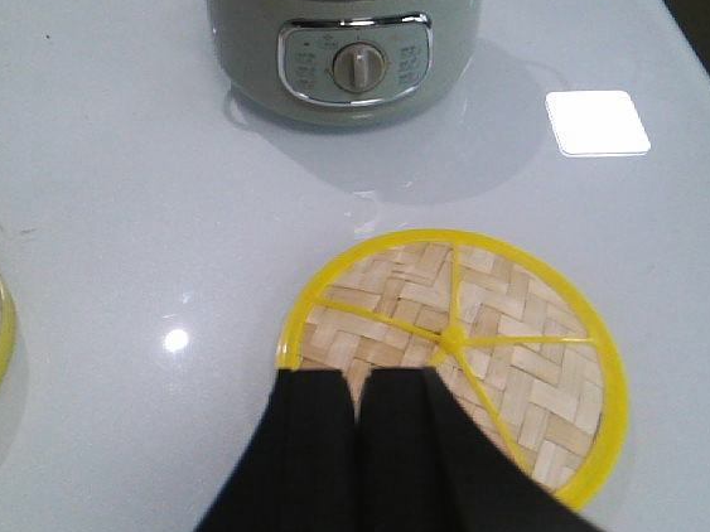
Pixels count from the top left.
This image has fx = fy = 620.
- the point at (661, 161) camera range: 21 inches.
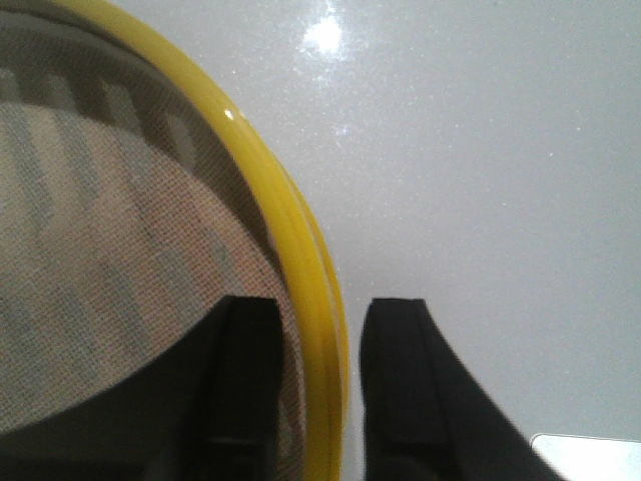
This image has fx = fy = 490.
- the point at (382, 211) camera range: 7 inches.
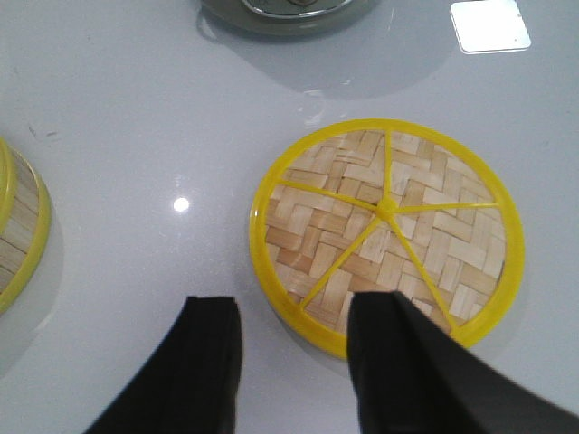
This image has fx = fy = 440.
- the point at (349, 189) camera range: 14 inches.
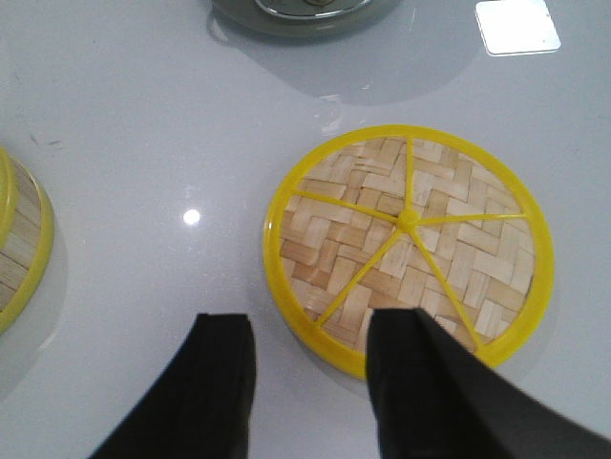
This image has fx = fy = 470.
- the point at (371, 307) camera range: 13 inches.
